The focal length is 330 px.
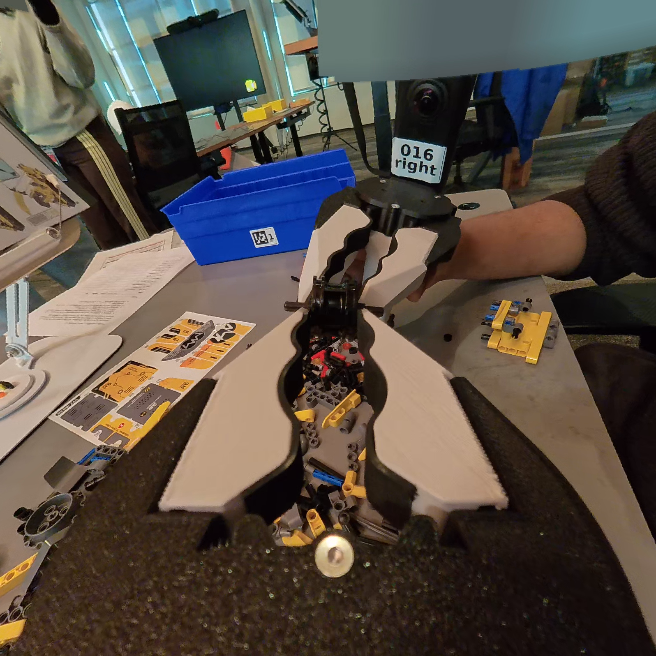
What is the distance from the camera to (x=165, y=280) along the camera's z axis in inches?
22.45

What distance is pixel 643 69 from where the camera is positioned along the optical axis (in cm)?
381.1

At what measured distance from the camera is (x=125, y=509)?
0.201ft

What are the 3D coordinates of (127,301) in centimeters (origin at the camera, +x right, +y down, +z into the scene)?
(-31.5, -4.0, 53.3)

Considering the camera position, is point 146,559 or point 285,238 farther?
point 285,238

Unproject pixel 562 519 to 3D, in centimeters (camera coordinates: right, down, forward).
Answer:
(4.3, 3.5, 5.8)

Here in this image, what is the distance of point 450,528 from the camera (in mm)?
60

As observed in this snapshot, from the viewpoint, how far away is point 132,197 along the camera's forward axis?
188.9 centimetres

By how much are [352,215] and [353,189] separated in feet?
0.133

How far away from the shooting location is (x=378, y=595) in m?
0.045

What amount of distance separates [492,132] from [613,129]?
2428 mm

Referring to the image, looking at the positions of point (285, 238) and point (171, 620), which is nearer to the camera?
point (171, 620)

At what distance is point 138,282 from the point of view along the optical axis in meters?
0.585

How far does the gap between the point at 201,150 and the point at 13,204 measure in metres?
2.666

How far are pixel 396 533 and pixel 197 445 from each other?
0.515 ft

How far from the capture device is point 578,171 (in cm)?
258.6

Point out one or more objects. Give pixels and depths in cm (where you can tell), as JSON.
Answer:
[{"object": "yellow assembly", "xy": [516, 331], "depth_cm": 27.1}, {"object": "black wheel", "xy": [333, 302], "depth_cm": 14.5}, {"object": "blue bin", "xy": [258, 211], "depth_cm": 52.0}, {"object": "desk", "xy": [497, 399]}]

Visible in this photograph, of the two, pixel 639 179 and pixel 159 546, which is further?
pixel 639 179
